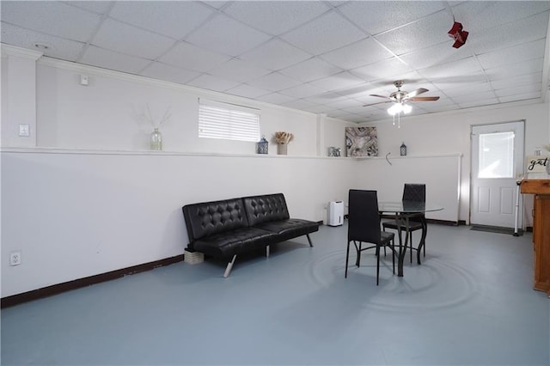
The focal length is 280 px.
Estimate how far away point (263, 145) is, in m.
5.174
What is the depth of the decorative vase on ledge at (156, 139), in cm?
381.1
